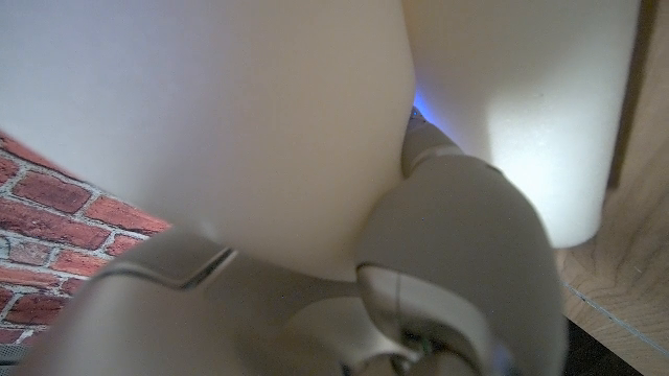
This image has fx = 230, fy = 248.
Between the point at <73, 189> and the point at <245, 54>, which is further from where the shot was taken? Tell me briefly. Farther: the point at <73, 189>
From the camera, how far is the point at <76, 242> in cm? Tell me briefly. Maybe 47.7cm.
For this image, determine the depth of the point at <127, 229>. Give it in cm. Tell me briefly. Roughly 50.9cm from the viewpoint.
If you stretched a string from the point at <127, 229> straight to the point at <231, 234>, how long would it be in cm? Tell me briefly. About 62.1cm apart.
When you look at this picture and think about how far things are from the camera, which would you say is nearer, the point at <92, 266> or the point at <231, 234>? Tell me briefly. The point at <231, 234> is closer to the camera.
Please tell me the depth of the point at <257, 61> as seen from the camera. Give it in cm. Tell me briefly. Roughly 6.0cm.
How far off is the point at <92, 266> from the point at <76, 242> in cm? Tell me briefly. roughly 6.9cm
